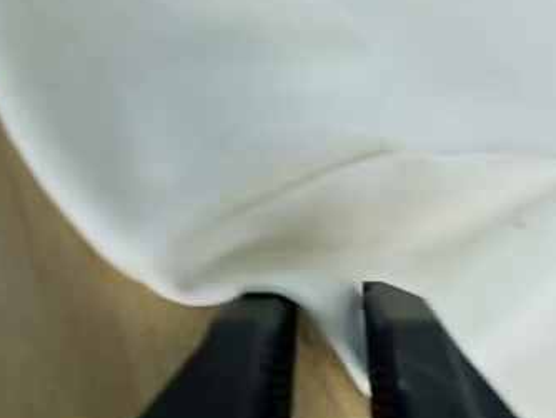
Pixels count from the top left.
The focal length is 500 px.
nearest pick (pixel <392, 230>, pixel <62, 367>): Pixel <62, 367>
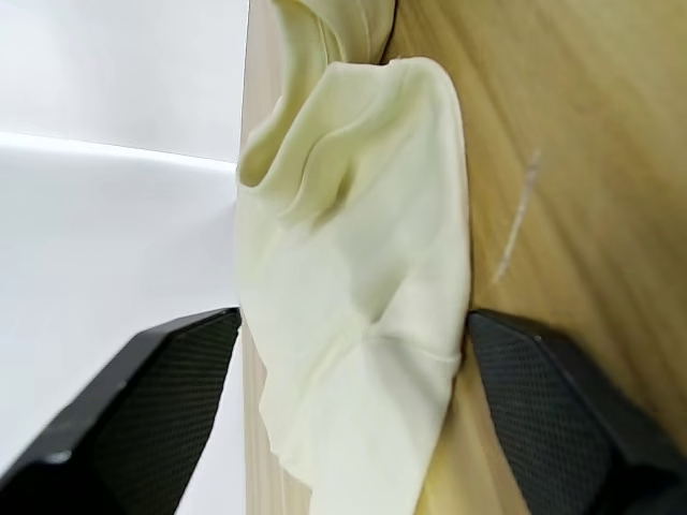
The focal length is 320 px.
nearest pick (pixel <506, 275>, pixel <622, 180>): Pixel <622, 180>
